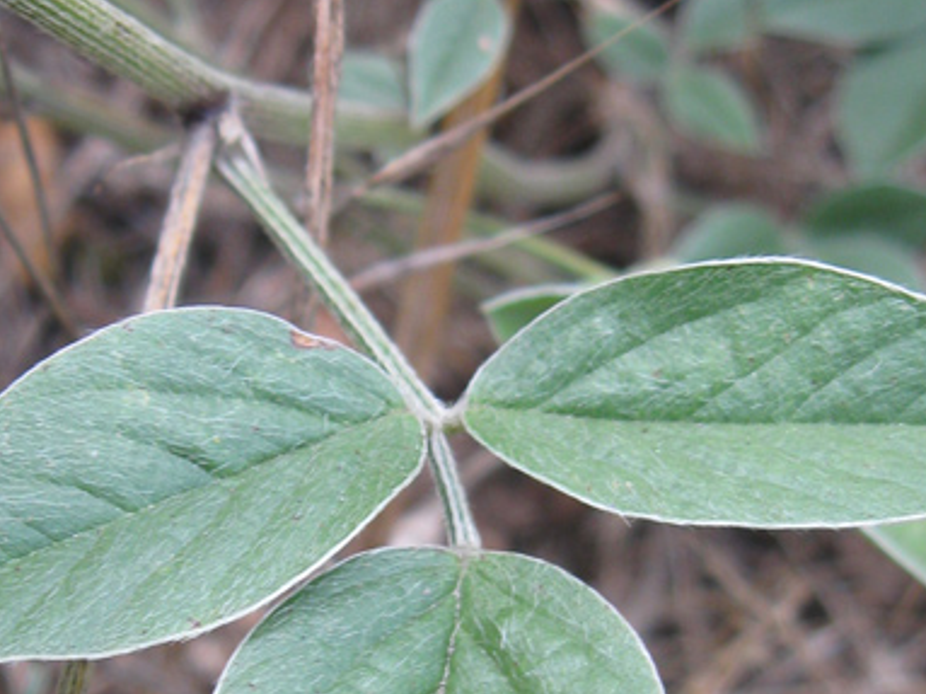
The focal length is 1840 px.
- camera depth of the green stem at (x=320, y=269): 13.2 cm
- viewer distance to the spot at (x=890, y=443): 11.1 cm
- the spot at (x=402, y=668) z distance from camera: 11.3 cm
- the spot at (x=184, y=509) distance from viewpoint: 11.3 cm
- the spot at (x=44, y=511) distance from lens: 11.0 cm
